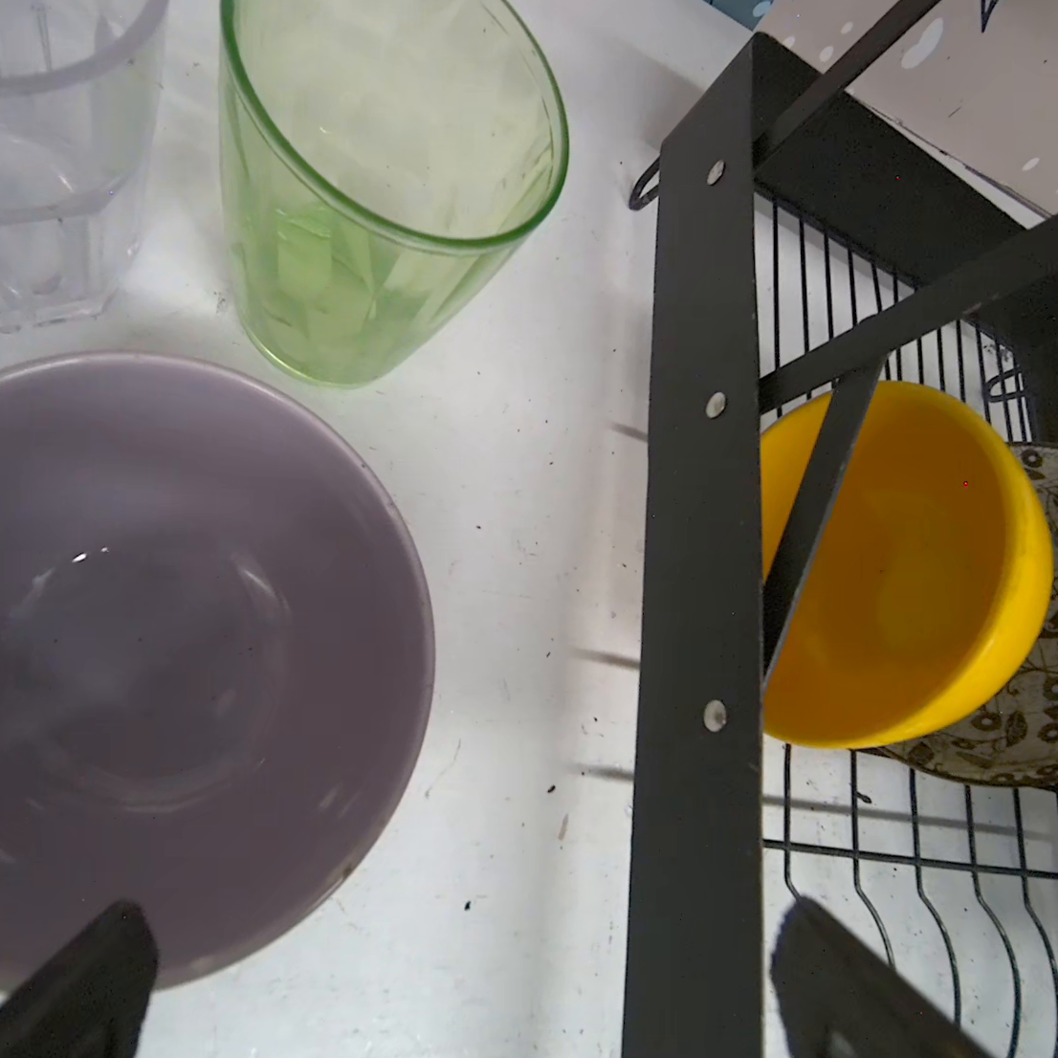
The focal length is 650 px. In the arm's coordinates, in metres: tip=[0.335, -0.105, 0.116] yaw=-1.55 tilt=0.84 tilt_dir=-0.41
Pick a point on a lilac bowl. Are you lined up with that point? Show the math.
Lilac bowl: pixel (91, 656)
Spot straight below the gripper: (298, 849)
Offset right in the image: about -0.058 m
Offset up in the image: about 0.047 m
Image right, in the arm's axes = (cos(yaw), sin(yaw)) = (cos(-1.55), sin(-1.55)) = (0.021, -1.000)
Image up, in the arm's axes = (-sin(yaw), cos(yaw)) = (1.000, 0.021)
Move = offset right * image right + offset up * image up = -0.058 * (0.021, -1.000) + 0.047 * (1.000, 0.021) = (0.046, 0.059) m
Target = tip + move = (0.335, -0.105) + (0.046, 0.059) = (0.381, -0.046) m
Length of the move = sqrt(0.046^2 + 0.059^2) = 0.075 m
Lined up (within 0.02 m)? 0.075 >= 0.02, so no
